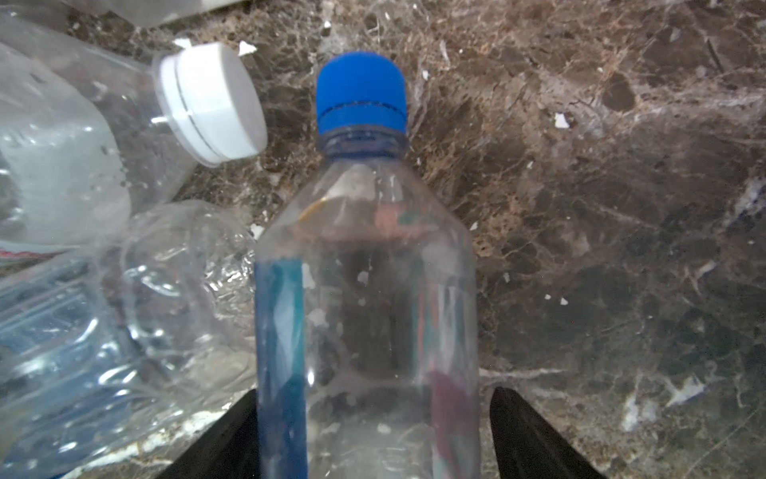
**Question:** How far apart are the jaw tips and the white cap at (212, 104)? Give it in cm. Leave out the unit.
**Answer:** 10.3

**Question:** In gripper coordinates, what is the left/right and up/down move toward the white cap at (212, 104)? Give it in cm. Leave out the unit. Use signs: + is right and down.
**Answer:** [-4.7, -8.7]

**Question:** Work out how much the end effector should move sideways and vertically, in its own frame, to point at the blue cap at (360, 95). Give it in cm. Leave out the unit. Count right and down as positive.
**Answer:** [-0.4, -8.9]

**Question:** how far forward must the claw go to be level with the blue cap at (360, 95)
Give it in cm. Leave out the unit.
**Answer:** 2.7

